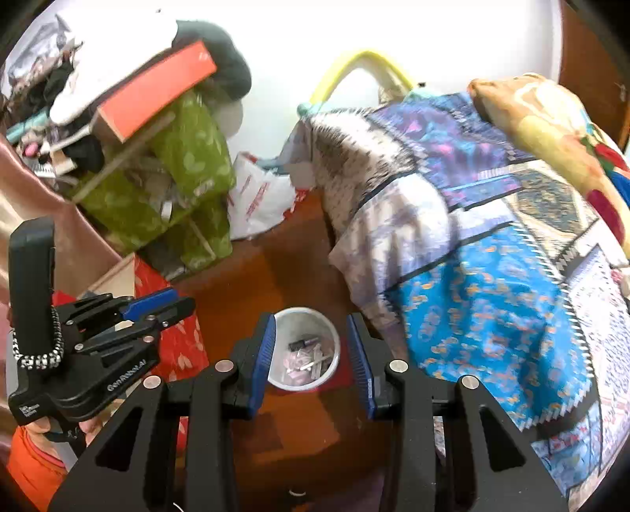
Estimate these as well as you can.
Operator: What's the range from the camera to the dark tube seen at (x=303, y=344)?
Robot: 0.646 m
Operator: Of the two, the point at (x=319, y=159) and the point at (x=408, y=222), which one is farther back?
Robot: the point at (x=319, y=159)
Operator: Let me know the depth of the point at (x=302, y=70).
Robot: 0.761 m
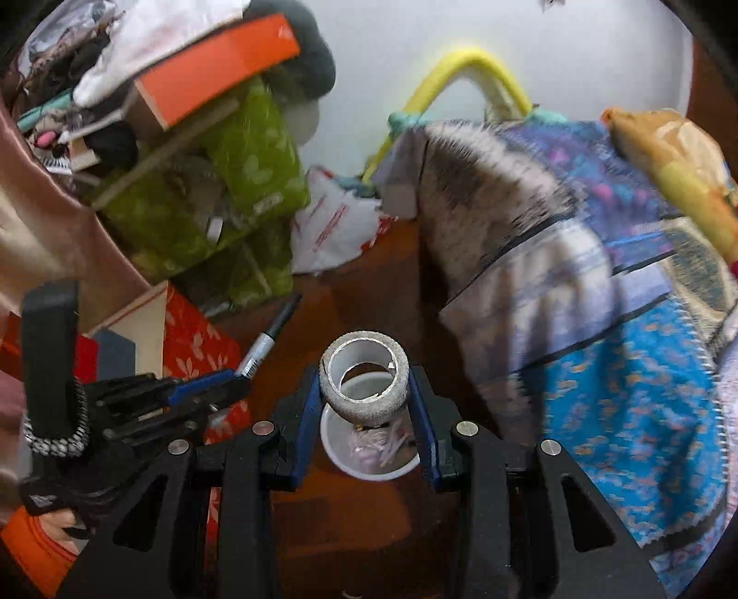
Operator: What's the range from the camera to the bin seen at (x=369, y=460)?
Robot: 0.542 m
Operator: Of the two, the point at (x=302, y=452) and the point at (x=282, y=514), which one is farther back?
Robot: the point at (x=282, y=514)
Operator: Let me know the depth of the point at (x=456, y=92).
Robot: 0.775 m
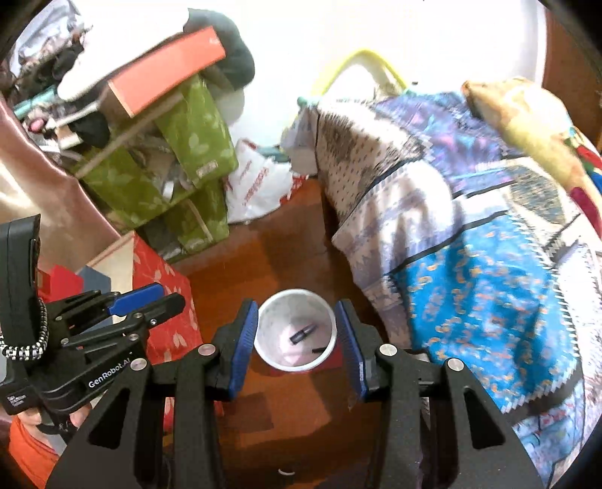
Operator: What's the range from the camera to the bin seen at (x=297, y=292)?
Robot: 0.516 m
Operator: Of the two, the point at (x=489, y=194) and the point at (x=192, y=249), which one is farther back?
Robot: the point at (x=192, y=249)
Operator: Let me know the depth of the dark spray bottle seen at (x=303, y=333).
Robot: 0.613 m
